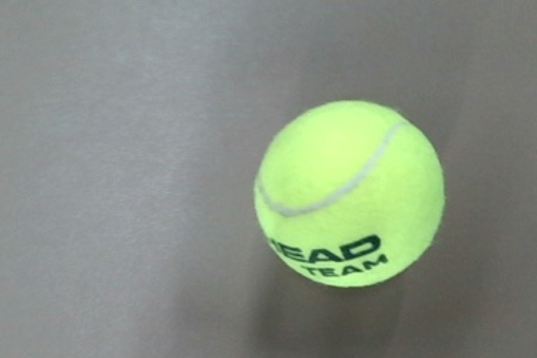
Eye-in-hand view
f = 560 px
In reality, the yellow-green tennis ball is 6.3 centimeters wide.
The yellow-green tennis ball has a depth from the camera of 17.3 centimeters.
